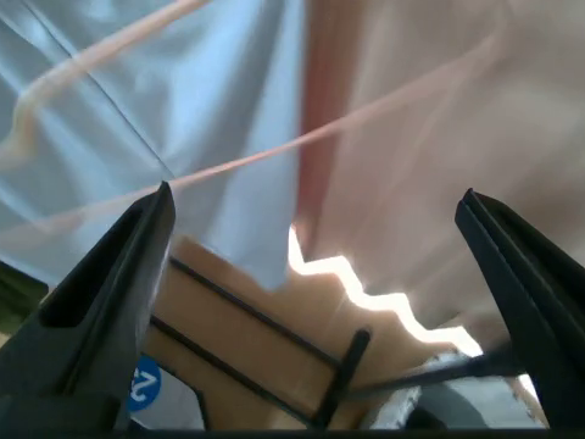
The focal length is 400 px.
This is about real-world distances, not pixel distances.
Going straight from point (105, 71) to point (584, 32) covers 44 centimeters.
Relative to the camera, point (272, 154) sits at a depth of 47 centimeters.
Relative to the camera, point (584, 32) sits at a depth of 37 centimeters.
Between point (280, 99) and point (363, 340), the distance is 81 centimeters.
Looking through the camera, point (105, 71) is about 34 centimeters away.
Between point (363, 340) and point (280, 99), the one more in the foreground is point (280, 99).
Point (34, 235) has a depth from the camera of 51 centimeters.
